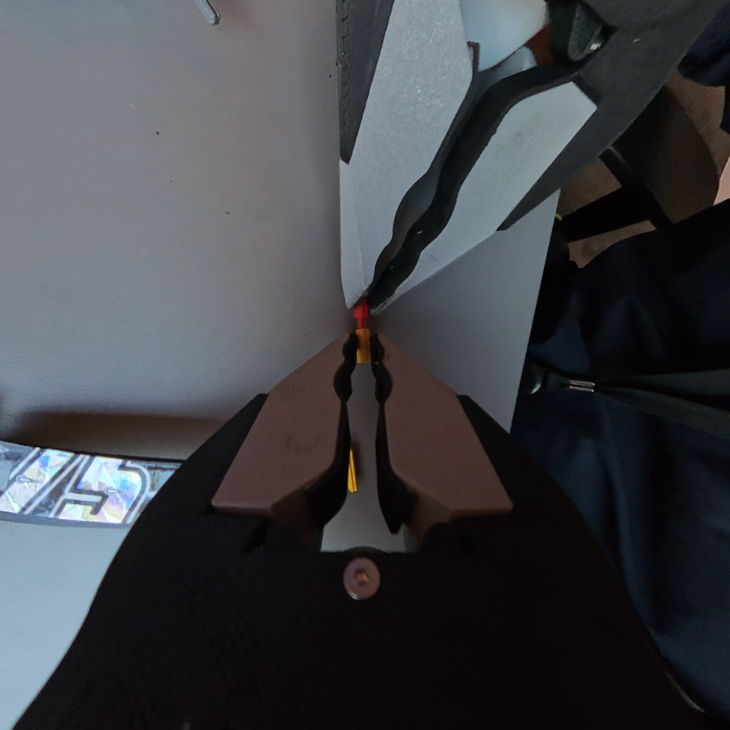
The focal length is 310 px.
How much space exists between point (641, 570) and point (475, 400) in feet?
0.536

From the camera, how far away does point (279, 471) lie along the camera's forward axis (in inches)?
2.82

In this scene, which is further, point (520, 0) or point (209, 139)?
point (209, 139)

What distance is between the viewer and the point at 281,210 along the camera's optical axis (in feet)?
0.439

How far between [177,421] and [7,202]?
88 millimetres

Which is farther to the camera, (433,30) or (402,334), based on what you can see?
(402,334)

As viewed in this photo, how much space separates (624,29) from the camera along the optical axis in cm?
7.4

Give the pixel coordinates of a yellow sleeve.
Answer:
[362,349]

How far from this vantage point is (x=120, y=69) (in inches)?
4.18

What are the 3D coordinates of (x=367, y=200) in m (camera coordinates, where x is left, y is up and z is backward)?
(-0.001, 0.055, -0.101)

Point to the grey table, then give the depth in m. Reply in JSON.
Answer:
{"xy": [158, 276], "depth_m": 0.118}

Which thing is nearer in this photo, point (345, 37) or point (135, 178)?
point (345, 37)

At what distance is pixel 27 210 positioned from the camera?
0.100 m

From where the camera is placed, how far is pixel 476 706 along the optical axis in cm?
3.8

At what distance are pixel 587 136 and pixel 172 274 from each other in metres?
0.149

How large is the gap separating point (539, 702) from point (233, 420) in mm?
80

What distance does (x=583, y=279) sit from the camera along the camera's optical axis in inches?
11.13

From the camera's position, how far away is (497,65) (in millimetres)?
101

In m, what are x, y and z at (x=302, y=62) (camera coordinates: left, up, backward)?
(0.027, 0.129, -0.131)
